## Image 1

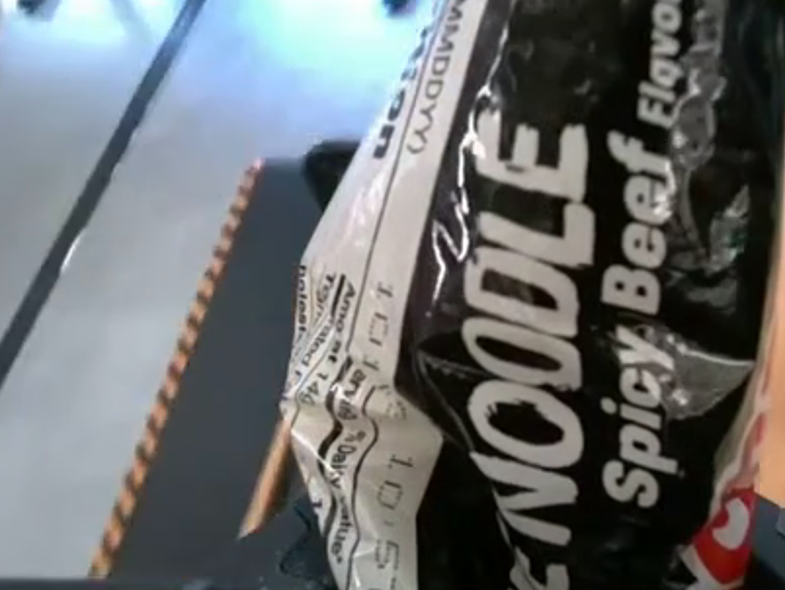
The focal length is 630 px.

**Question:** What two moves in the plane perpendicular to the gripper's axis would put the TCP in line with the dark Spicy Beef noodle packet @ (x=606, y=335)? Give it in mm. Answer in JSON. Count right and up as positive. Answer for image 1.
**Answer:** {"right_mm": 3, "up_mm": 37}

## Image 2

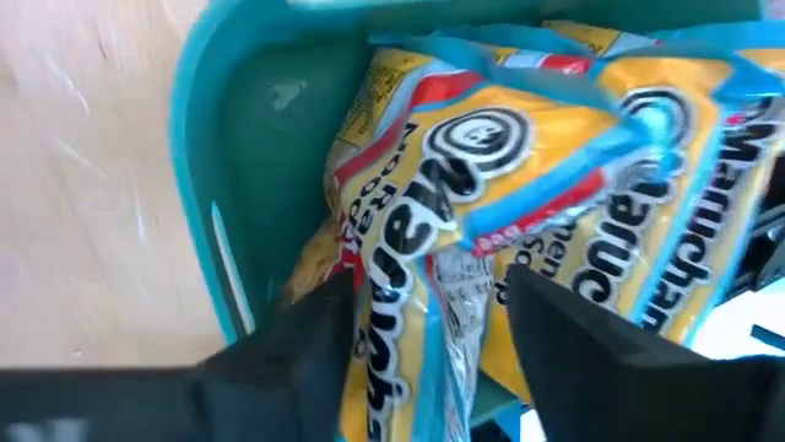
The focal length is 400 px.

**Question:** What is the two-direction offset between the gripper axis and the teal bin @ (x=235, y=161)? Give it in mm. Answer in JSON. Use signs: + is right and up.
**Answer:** {"right_mm": -74, "up_mm": 23}

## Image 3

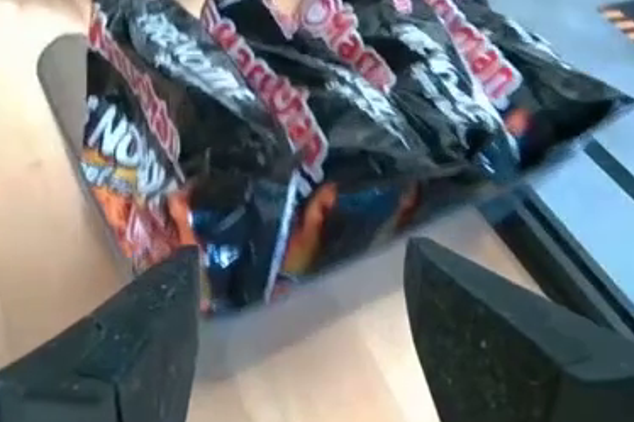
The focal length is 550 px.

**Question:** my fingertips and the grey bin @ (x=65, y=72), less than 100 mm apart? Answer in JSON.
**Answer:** {"estimate": false}

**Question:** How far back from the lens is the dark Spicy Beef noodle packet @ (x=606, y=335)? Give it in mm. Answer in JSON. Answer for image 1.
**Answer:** {"estimate_mm": 55}

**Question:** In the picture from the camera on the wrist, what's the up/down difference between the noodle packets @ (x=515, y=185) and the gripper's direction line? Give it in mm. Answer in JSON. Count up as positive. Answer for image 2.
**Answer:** {"up_mm": 33}

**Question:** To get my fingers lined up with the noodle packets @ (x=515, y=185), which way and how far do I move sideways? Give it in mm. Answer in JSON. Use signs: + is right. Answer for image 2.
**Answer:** {"right_mm": 16}

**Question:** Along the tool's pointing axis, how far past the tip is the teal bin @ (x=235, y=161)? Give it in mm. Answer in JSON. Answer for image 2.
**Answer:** {"estimate_mm": 61}

